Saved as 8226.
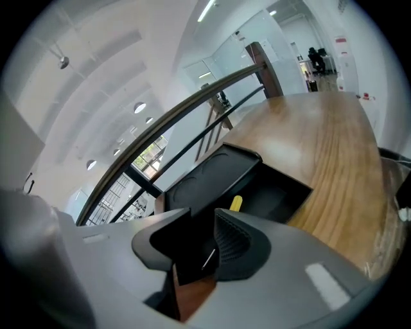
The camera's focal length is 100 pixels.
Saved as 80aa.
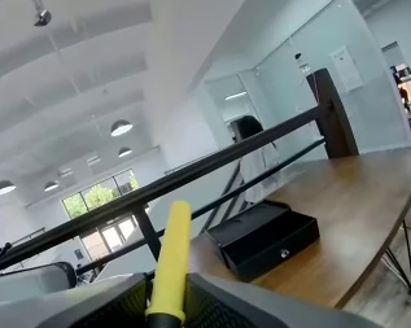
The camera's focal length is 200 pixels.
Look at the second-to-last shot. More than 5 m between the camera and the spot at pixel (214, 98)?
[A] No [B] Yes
[A]
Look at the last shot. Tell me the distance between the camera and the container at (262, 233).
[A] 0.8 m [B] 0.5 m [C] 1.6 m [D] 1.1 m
[B]
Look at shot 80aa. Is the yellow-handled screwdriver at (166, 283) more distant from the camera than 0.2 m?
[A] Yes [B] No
[B]
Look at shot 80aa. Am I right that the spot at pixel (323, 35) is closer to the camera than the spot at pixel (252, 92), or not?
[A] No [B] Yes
[B]
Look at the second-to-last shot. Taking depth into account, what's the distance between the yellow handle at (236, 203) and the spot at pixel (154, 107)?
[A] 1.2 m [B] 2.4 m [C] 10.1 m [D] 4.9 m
[D]
